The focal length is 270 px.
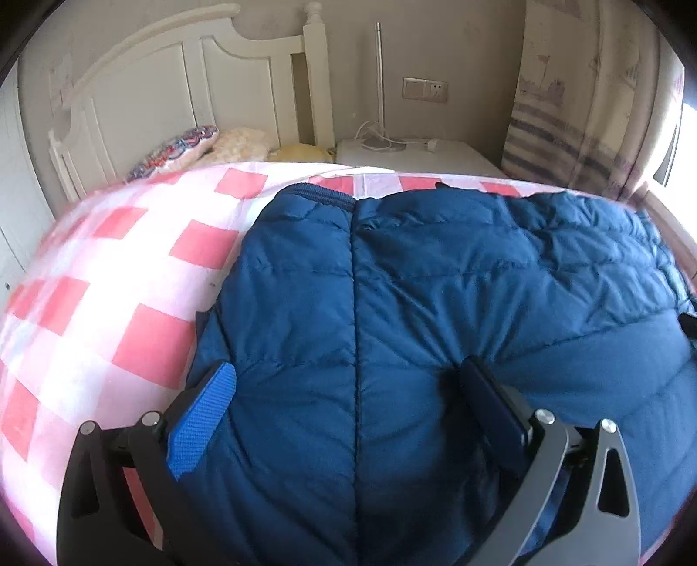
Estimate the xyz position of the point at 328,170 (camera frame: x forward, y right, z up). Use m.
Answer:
(0.339, -0.026, 0.159)

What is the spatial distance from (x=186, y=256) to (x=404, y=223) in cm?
18.0

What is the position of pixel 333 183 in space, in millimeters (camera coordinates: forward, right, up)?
(312, -18, 127)

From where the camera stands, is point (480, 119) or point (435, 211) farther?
point (480, 119)

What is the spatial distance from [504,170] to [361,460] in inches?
36.44

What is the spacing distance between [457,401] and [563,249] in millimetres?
122

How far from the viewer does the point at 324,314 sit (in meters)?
0.12

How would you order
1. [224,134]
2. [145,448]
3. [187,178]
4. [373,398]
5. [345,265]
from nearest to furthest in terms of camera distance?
[145,448], [373,398], [345,265], [187,178], [224,134]

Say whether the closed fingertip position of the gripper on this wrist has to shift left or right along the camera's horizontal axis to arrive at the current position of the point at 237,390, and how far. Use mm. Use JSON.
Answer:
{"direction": "left", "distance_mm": 48}

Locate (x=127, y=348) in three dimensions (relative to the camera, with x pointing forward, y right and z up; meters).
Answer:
(0.131, -0.147, -0.041)

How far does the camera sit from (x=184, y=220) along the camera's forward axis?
0.23 m

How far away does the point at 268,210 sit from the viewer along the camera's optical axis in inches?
6.95

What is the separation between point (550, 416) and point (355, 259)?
0.12m

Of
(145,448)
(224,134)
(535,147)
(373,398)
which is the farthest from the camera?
(224,134)

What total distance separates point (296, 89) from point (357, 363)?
93.9cm

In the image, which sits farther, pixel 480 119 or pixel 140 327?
pixel 480 119

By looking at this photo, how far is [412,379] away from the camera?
105mm

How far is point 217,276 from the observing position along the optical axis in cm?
20.2

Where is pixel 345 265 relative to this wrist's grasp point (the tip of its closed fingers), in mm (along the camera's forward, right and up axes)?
(10, -1, 46)

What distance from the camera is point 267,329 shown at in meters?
0.12

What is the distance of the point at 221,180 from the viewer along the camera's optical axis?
0.29 m

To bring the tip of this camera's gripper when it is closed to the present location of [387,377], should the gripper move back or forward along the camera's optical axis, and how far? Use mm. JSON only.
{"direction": "back", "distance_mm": 26}

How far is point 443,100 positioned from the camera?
0.77m

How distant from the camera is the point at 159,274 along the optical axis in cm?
17.7

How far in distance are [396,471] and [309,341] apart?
6.4cm

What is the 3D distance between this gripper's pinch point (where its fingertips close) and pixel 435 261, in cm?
6.6
